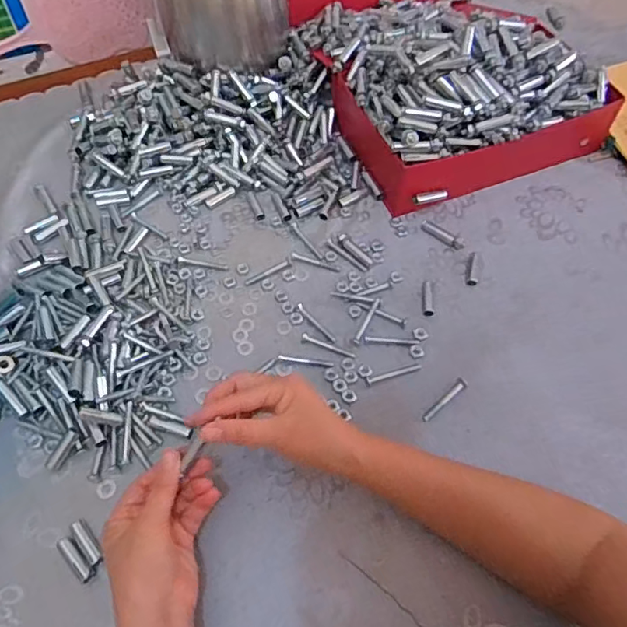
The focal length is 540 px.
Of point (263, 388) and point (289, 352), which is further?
point (289, 352)

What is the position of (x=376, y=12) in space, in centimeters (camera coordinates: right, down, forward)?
(8.6, -40.9, 73.5)

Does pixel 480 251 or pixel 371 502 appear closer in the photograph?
pixel 371 502

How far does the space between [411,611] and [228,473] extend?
18.4 cm

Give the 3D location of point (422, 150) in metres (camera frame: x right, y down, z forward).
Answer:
(0.118, -0.176, 0.581)

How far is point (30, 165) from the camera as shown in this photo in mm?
672

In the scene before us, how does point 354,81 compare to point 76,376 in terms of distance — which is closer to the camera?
point 76,376

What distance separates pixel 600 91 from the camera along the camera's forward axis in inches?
24.92

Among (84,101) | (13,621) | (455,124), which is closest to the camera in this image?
(13,621)

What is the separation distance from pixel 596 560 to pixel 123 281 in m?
0.489

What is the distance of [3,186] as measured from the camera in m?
0.659

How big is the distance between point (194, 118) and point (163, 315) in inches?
10.60

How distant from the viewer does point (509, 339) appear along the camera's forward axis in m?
0.547

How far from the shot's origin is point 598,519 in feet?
1.286

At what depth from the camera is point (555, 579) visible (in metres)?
0.385

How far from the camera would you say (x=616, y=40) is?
0.799 meters

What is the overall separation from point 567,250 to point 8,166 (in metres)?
0.684

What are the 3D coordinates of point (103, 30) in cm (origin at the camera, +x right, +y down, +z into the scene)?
(-30.7, -41.3, 78.8)

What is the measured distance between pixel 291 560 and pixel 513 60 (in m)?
0.554

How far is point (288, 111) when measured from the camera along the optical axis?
69.9cm

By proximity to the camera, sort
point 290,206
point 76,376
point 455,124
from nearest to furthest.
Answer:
point 76,376, point 455,124, point 290,206

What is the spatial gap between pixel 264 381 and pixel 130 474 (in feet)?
0.503

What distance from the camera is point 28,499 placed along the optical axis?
0.460 meters
